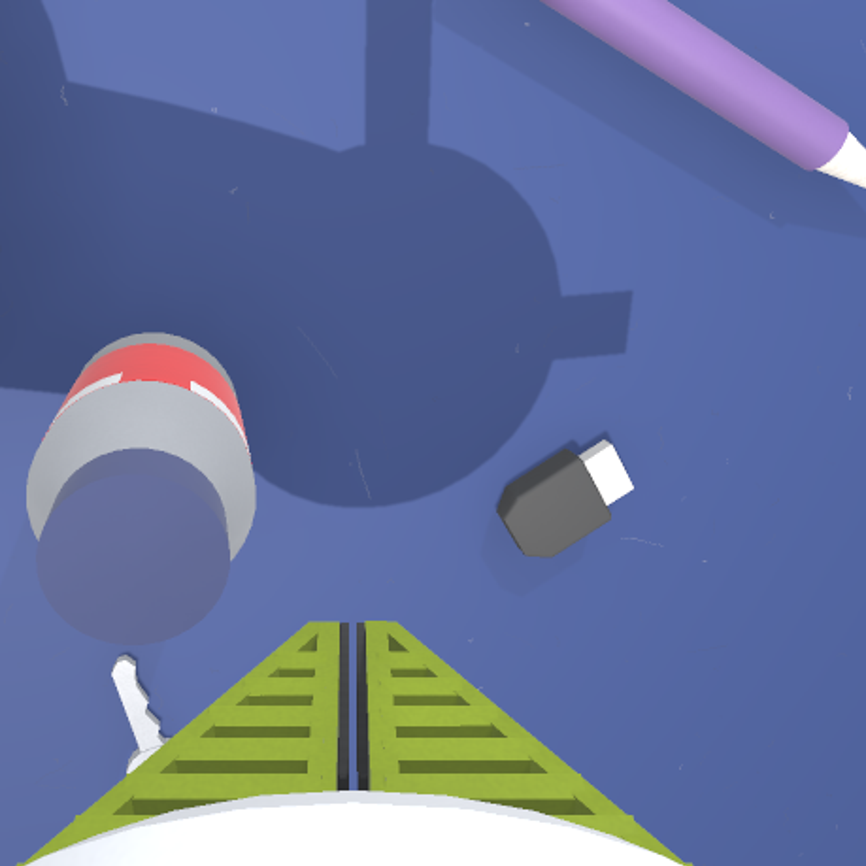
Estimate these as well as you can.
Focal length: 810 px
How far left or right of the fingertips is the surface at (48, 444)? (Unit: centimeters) Around 5.5 cm to the left.
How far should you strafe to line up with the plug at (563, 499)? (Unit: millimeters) For the plug at (563, 499): 60 mm to the right.
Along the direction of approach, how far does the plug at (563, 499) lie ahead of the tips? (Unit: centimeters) About 9.8 cm along the axis.
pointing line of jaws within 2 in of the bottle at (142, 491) yes
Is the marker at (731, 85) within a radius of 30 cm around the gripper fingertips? yes
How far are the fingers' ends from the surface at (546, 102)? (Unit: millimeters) Around 150 mm to the surface at (546, 102).
